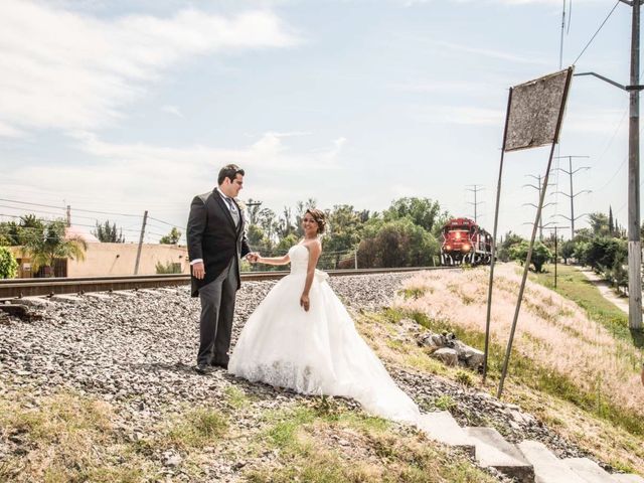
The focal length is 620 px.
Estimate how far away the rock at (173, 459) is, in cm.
404.7
